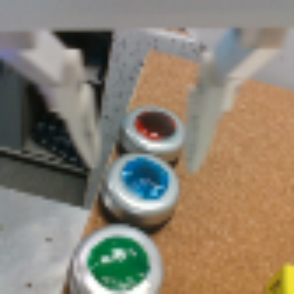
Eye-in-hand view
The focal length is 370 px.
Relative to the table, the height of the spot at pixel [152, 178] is 0.041 m.
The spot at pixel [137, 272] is 0.038 m above the table.
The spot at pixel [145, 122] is 0.039 m above the table.
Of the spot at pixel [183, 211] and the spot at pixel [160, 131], the spot at pixel [160, 131] is higher.
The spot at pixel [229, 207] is 0.000 m above the table.
